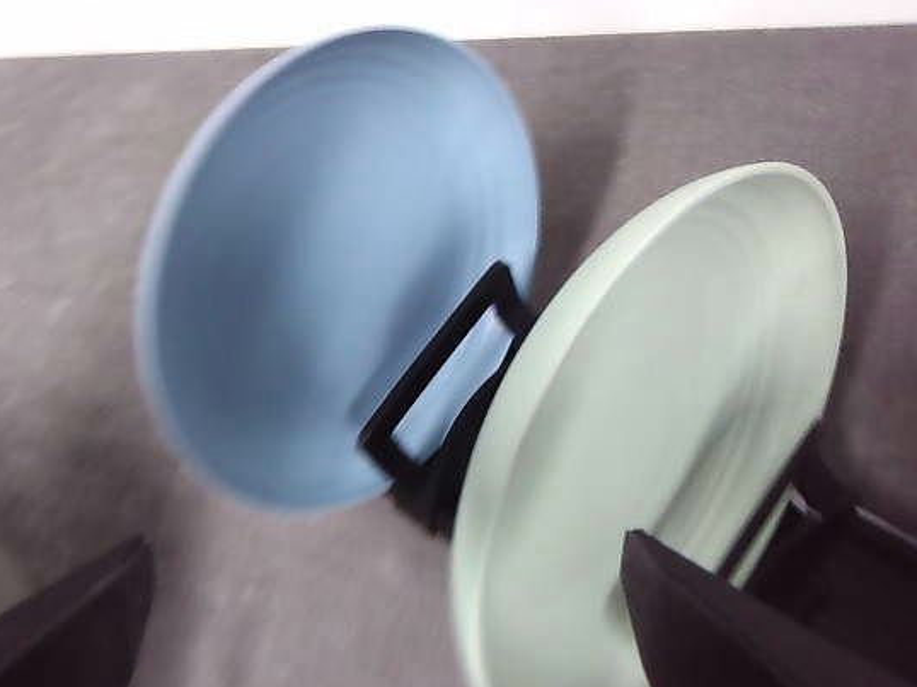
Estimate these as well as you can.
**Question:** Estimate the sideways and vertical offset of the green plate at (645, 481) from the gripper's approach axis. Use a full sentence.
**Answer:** The gripper should go 9.7 cm to the right and 7.1 cm down.

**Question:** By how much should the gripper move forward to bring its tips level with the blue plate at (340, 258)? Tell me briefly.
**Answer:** 22.6 cm ahead.

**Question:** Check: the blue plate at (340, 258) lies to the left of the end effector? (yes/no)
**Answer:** yes

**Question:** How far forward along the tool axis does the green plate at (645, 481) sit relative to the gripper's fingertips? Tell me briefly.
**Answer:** 15.2 cm along the approach axis.

